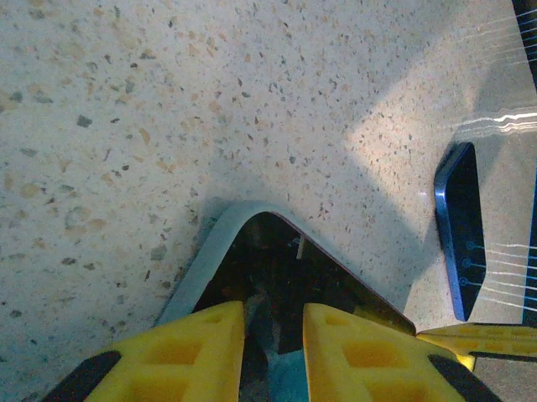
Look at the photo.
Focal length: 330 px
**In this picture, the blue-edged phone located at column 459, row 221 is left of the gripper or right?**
That's right.

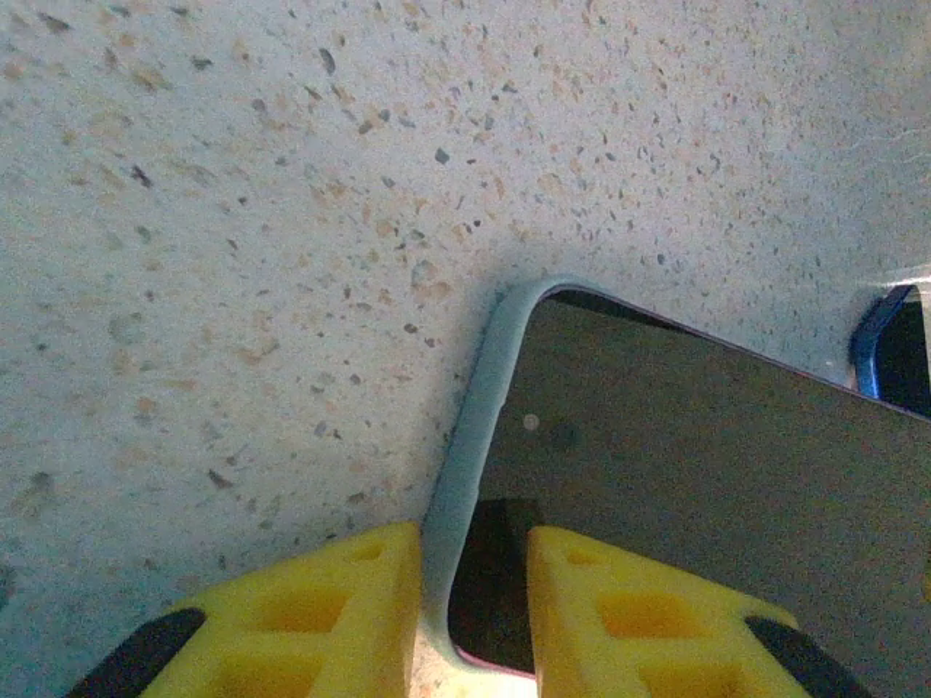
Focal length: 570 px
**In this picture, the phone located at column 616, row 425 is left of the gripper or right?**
That's right.

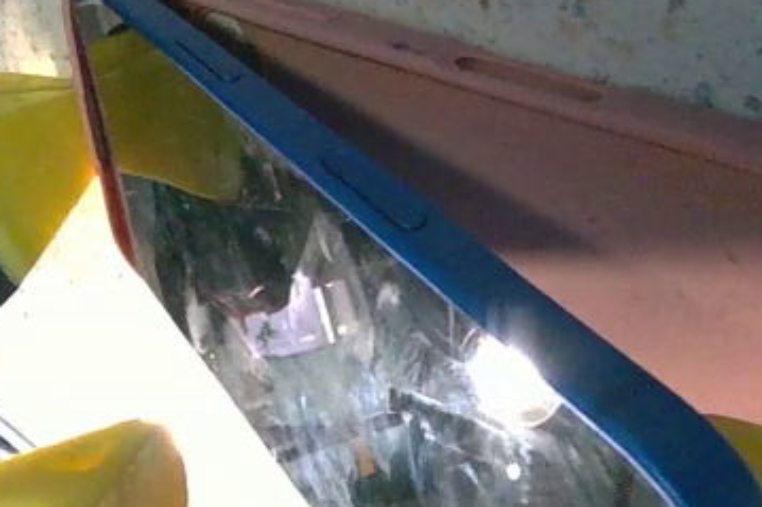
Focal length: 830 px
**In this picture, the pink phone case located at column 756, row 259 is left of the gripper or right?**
That's right.

